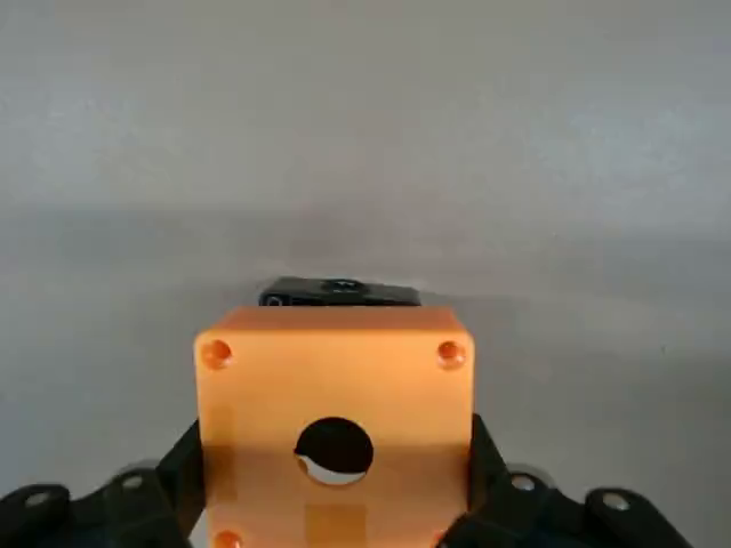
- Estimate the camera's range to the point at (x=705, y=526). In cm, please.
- 24 cm or so.
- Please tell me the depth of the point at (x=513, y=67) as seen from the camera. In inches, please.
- It's 8 in away.
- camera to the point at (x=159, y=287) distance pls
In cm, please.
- Around 22 cm.
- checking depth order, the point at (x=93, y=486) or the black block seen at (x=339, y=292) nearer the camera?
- The black block seen at (x=339, y=292) is the nearer one.
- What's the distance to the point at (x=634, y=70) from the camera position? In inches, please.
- It's 8 in away.
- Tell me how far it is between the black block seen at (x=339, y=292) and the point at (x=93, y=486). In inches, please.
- That's roughly 7 in.
